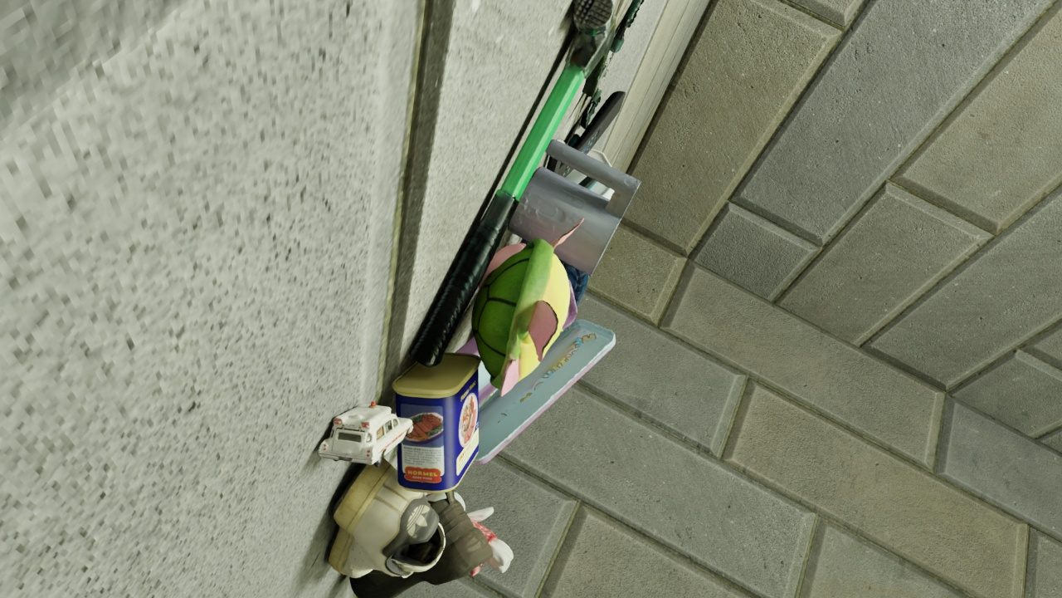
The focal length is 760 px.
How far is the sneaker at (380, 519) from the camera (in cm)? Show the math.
Edges: (330, 547), (445, 547)
Real span across the line of sight ~ 11.3 cm
Apparent span = 445 - 330 = 115 px
Distance from the camera = focal length * real span / apparent span = 760 * 11.3 / 115 = 74.7 cm
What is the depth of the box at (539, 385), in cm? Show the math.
Edges: (475, 461), (615, 334)
Real span across the line of sight ~ 20.1 cm
Apparent span = sqrt((615 - 475)**2 + (461 - 334)**2) = 189 px
Distance from the camera = focal length * real span / apparent span = 760 * 20.1 / 189 = 80.8 cm
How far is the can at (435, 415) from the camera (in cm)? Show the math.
Edges: (445, 353), (443, 491)
Real span across the line of sight ~ 12.2 cm
Apparent span = sqrt((445 - 443)**2 + (491 - 353)**2) = 138 px
Distance from the camera = focal length * real span / apparent span = 760 * 12.2 / 138 = 67.2 cm
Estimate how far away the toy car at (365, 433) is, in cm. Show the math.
Edges: (330, 428), (412, 427)
Real span across the line of sight ~ 6.0 cm
Apparent span = sqrt((412 - 330)**2 + (428 - 427)**2) = 82 px
Distance from the camera = focal length * real span / apparent span = 760 * 6.0 / 82 = 55.6 cm
